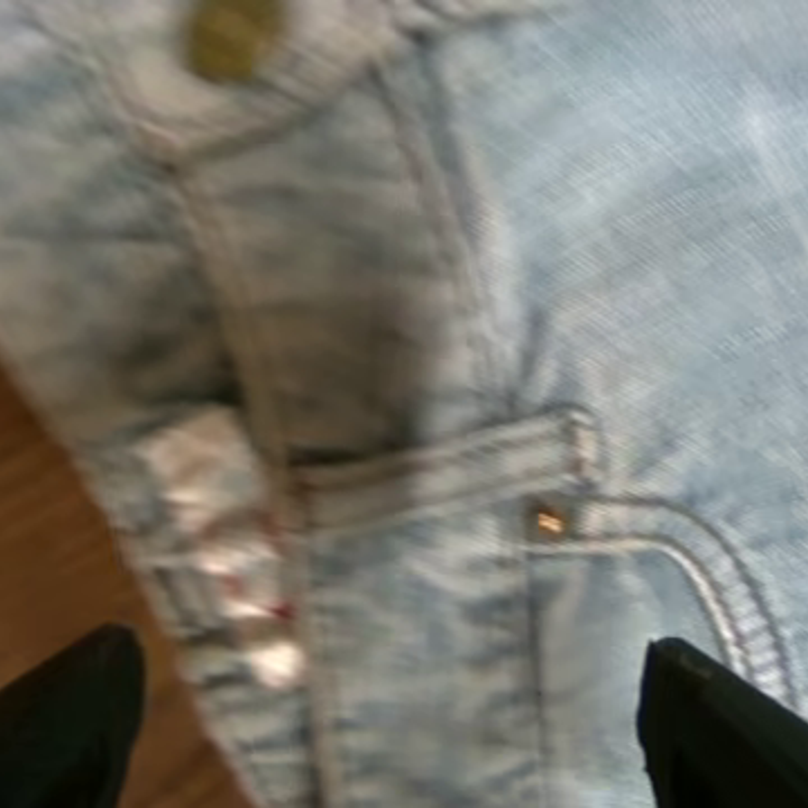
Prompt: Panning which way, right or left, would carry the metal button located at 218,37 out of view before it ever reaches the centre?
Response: Right

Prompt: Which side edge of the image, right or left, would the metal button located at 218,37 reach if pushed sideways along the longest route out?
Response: Right

